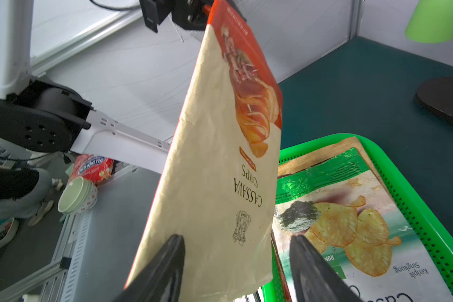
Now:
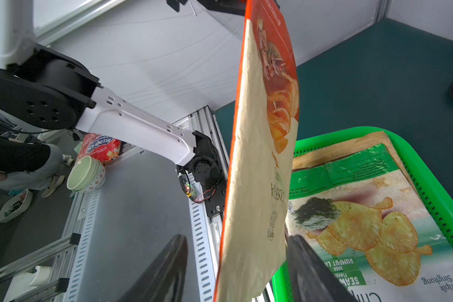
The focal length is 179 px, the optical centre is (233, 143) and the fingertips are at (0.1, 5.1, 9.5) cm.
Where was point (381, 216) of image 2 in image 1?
[356, 214]
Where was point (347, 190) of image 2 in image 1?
[326, 192]
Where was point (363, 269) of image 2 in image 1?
[343, 264]
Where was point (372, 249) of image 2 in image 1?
[350, 245]
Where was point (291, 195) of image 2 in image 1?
[276, 201]
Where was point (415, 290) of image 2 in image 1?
[388, 279]
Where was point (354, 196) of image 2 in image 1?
[332, 197]
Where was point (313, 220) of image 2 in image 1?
[297, 223]
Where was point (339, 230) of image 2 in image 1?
[320, 230]
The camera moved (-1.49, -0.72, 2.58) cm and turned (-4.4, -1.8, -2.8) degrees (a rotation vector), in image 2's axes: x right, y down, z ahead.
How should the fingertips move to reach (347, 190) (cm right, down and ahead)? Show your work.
In image 1: (326, 192)
Lens distortion: small
Without the rotation = (326, 192) rotated by (4.4, 1.8, 2.8) degrees = (329, 183)
Parallax in x = 329 − 347 = -18 px
Pixels from centre = 329 − 233 = 96 px
Depth = (focal length × move right − pixels from centre × move ahead) ÷ parallax = (179 × (-1.49) − 96 × 2.58) ÷ (-18) = (-266.71 − 247.68) ÷ (-18) = -514.39 ÷ (-18) = 28.6 cm
Right of the camera ≈ 18.3 cm
Down from the camera ≈ 6.9 cm
Offset = (right, down, depth) − fingertips = (18.3, 6.9, 28.6) − (0.1, 5.1, 9.5) = (18.2, 1.8, 19.1) cm
Between the fingers? no
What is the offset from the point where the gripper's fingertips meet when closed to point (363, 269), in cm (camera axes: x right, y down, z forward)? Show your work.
In image 1: (343, 264)
Lens distortion: small
Without the rotation = (343, 264) rotated by (4.4, 1.8, 2.8) degrees = (340, 252)
Parallax in x = 340 − 363 = -23 px
Pixels from centre = 340 − 233 = 107 px
Depth = (focal length × move right − pixels from centre × move ahead) ÷ parallax = (179 × (-1.49) − 107 × 2.58) ÷ (-23) = (-266.71 − 276.06) ÷ (-23) = -542.77 ÷ (-23) = 23.6 cm
Right of the camera ≈ 17.2 cm
Down from the camera ≈ 15.5 cm
Offset = (right, down, depth) − fingertips = (17.2, 15.5, 23.6) − (0.1, 5.1, 9.5) = (17.1, 10.4, 14.1) cm
Between the fingers? no
